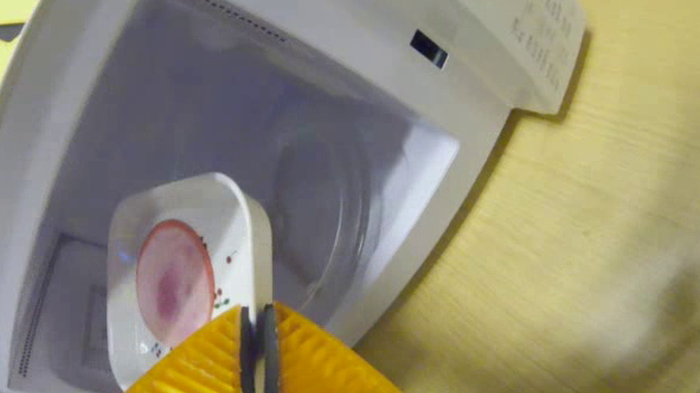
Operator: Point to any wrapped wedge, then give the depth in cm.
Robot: Wrapped wedge not visible.
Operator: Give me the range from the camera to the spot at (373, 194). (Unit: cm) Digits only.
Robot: 24.7
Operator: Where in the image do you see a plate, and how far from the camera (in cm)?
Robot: (193, 258), 17.1 cm
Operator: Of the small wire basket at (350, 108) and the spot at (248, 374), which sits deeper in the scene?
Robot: Not found.
